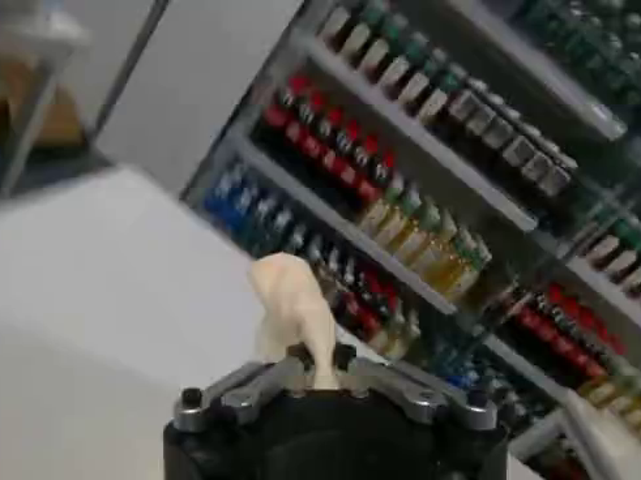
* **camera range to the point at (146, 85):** 1.907m
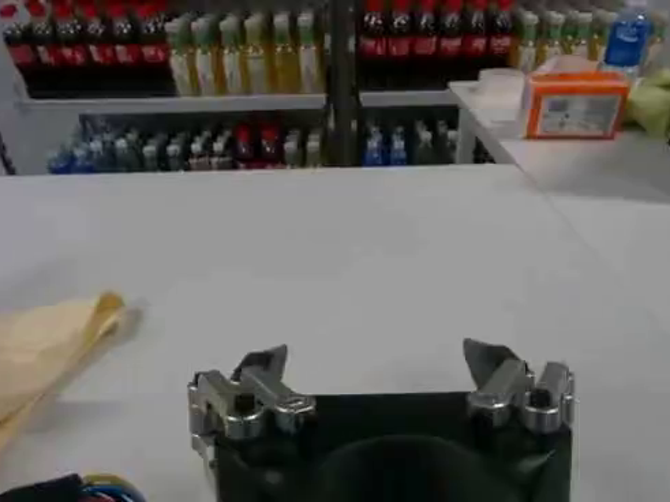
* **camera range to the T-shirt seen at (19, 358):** 0.343m
